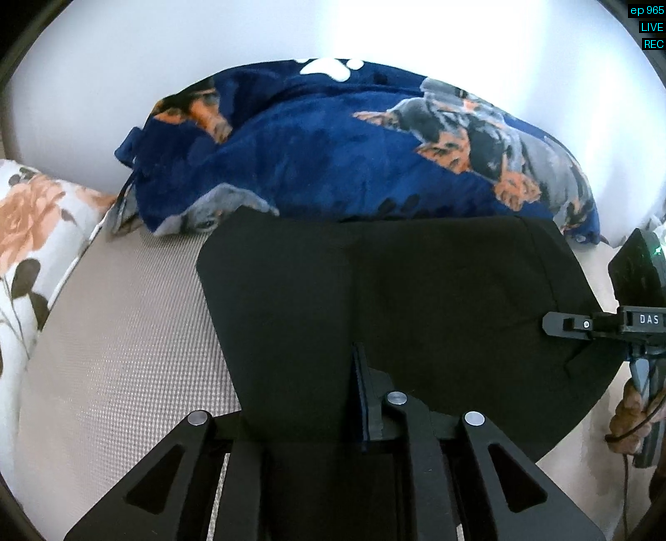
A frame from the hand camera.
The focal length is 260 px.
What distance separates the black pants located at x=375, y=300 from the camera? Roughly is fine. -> 0.15 m
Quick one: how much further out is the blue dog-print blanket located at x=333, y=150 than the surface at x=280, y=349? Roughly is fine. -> 0.08 m
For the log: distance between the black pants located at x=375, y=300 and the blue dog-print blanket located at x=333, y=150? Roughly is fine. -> 0.13 m
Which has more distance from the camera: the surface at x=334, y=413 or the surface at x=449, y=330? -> The surface at x=449, y=330
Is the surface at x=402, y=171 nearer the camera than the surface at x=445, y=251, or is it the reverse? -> The surface at x=445, y=251
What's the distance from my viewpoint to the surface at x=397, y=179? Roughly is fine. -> 0.21 m
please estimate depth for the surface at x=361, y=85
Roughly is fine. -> 0.24 m
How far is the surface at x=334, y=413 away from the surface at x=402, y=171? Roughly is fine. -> 0.20 m
